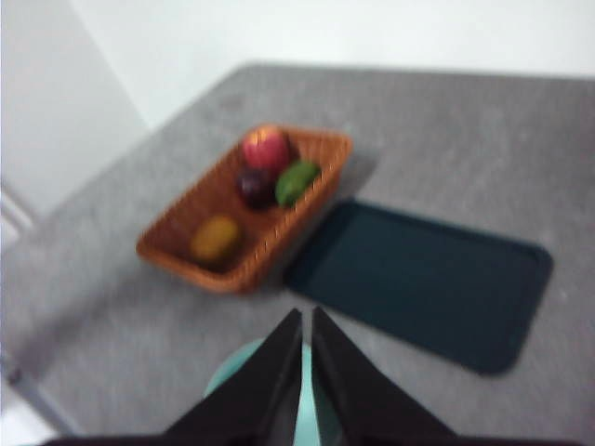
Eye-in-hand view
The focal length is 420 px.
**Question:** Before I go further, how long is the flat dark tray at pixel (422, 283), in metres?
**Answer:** 0.264

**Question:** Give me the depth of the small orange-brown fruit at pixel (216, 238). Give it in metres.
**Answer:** 0.521

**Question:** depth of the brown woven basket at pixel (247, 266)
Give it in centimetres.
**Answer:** 47.1

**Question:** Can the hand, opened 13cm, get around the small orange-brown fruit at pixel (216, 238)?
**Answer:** Yes.

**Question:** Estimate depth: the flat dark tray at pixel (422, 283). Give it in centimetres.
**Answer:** 46.0

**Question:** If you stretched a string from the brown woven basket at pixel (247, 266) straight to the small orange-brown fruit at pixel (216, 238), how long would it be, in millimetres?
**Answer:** 74

